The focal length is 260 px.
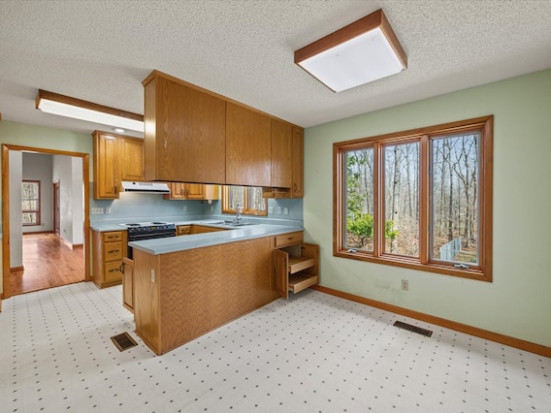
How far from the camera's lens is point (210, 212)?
565 cm

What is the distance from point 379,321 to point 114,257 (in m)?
3.72

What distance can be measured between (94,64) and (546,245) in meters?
3.91

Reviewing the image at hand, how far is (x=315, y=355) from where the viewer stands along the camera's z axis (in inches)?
84.4

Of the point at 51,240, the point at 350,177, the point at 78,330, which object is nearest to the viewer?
the point at 78,330

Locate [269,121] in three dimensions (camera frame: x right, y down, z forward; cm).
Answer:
(-7, -108, 329)

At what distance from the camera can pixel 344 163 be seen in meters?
3.49

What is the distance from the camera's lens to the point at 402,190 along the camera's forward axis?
9.78ft

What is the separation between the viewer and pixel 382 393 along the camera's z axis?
67.5 inches

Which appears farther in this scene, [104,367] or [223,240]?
[223,240]

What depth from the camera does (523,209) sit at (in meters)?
2.16

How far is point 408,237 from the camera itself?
295 cm

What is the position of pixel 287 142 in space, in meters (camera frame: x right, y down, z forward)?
(0.18, -0.89, 3.57)

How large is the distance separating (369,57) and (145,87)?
1.90m

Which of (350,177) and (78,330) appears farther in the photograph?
(350,177)

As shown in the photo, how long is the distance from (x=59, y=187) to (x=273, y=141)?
867cm

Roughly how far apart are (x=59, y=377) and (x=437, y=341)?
3.07m

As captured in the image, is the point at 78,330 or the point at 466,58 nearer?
the point at 466,58

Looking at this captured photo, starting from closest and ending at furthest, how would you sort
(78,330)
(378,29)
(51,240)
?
1. (378,29)
2. (78,330)
3. (51,240)

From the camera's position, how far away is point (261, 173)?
3210mm

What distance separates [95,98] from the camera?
2721 mm

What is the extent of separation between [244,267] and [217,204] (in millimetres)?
2764

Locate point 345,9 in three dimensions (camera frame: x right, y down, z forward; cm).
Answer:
(40, -112, 145)
